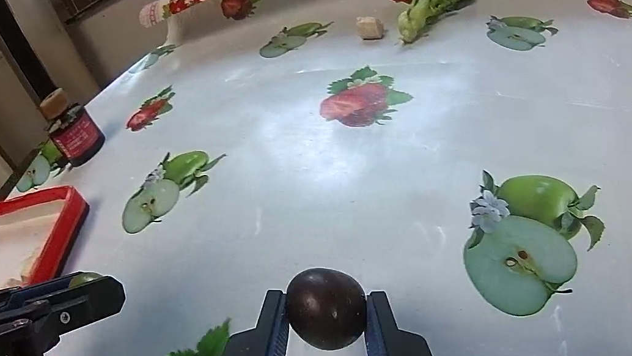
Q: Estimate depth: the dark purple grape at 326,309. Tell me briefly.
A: The depth of the dark purple grape at 326,309 is 11.1 cm.
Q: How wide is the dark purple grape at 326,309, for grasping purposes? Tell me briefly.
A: The breadth of the dark purple grape at 326,309 is about 2.5 cm.
